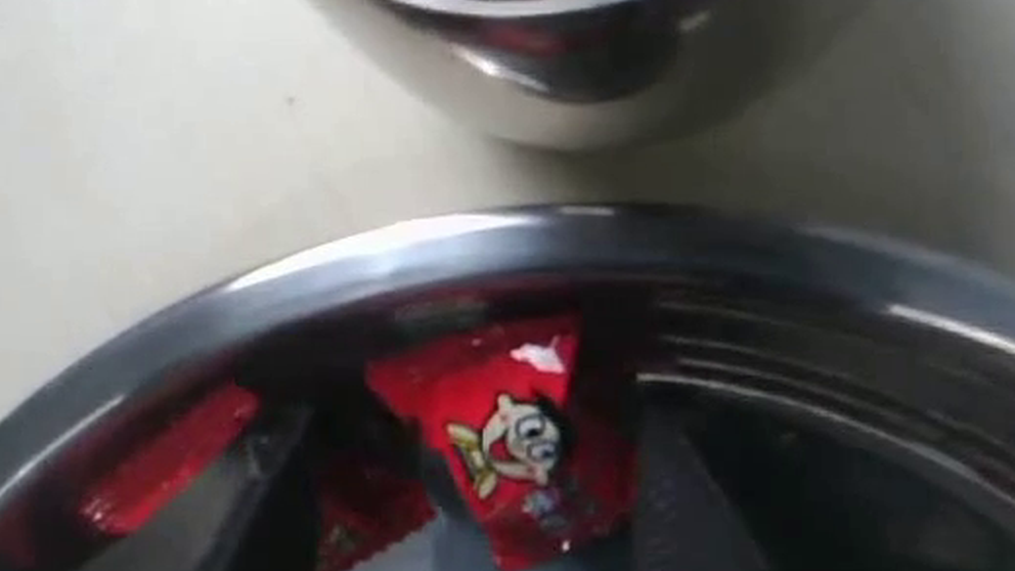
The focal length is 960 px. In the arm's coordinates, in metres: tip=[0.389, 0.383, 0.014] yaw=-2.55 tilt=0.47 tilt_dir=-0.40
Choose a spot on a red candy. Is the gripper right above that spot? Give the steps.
Red candy: pixel (538, 466)
Where the gripper would land: (481, 473)
Gap right in the picture ≈ 0.008 m
Gap up in the picture ≈ 0.001 m
Picture right, in the arm's axes = (cos(yaw), sin(yaw)) = (cos(-2.55), sin(-2.55)) = (-0.830, -0.558)
Picture up, in the arm's axes = (-sin(yaw), cos(yaw)) = (0.558, -0.830)
Move = gap right × picture right + gap up × picture up = 0.008 × (-0.830, -0.558) + 0.001 × (0.558, -0.830) = (-0.006, -0.005) m
New position = tip + move = (0.389, 0.383) + (-0.006, -0.005) = (0.383, 0.378) m
Distance to move = √((-0.006)² + (-0.005)²) = 0.008 m
Lined up (within 0.02 m)? 0.008 < 0.02, so yes
